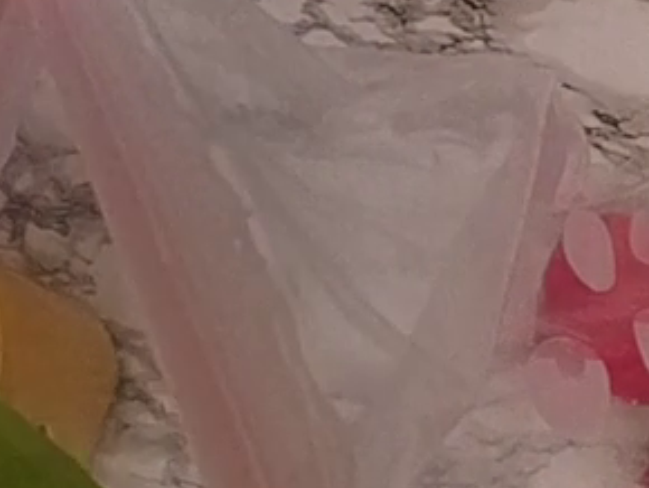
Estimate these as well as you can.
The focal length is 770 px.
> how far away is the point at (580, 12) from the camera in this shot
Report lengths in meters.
It's 0.370 meters away.
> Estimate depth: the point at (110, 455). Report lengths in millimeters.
I'd say 394 millimeters.
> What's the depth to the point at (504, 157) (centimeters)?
36.0 centimeters, roughly.
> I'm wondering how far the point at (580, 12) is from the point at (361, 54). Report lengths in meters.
Best guess: 0.118 meters.
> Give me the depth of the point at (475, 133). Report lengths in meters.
Its depth is about 0.369 meters.
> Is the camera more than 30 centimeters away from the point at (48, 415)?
yes
